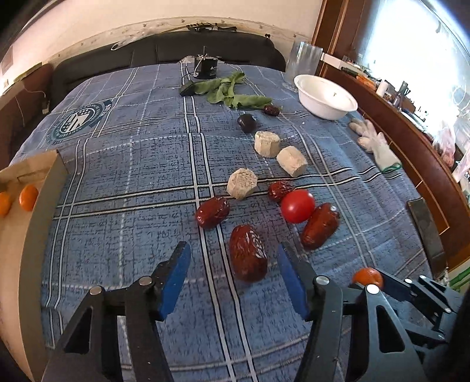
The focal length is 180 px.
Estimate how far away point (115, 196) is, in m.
0.151
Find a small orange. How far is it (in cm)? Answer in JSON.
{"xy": [366, 276], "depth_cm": 11.4}
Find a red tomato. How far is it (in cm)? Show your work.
Location: (297, 204)
Edges: (290, 191), (305, 220)
Size in pixels = √((305 - 290)² + (220 - 191)²) = 33 px
Real size ≈ 2.8 cm
Depth = focal length × real size / size in pixels = 180 × 2.8 / 33 = 15.3 cm
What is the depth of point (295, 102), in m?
0.333
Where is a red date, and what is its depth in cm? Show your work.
Location: (248, 257)
Edges: (230, 256), (264, 250)
Size in pixels = √((264 - 230)² + (256 - 250)²) = 35 px
Real size ≈ 2.4 cm
Depth = focal length × real size / size in pixels = 180 × 2.4 / 35 = 12.3 cm
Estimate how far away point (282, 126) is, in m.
0.242
